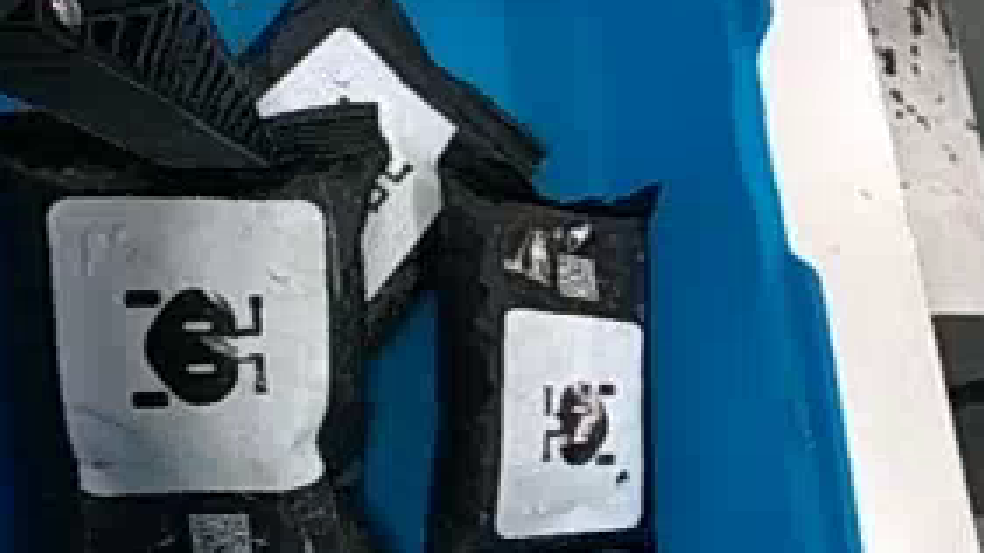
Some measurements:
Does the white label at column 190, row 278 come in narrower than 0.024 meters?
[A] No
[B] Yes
A

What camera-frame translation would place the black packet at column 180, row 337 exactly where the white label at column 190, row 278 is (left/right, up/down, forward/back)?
0.003 meters right / 0.013 meters up / 0.001 meters back

